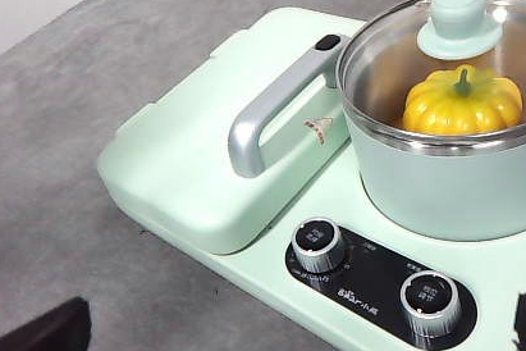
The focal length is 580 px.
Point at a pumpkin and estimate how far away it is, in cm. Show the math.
Pixel: (461, 104)
Opposite edges: (406, 99), (522, 99)
Size in the image = 522 - 406 = 116 px
True size: about 7.7 cm
Depth = focal length * true size / size in the image = 580 * 7.7 / 116 = 38.5 cm
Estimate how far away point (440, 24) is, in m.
0.334
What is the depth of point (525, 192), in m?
0.345
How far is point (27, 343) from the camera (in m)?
0.100
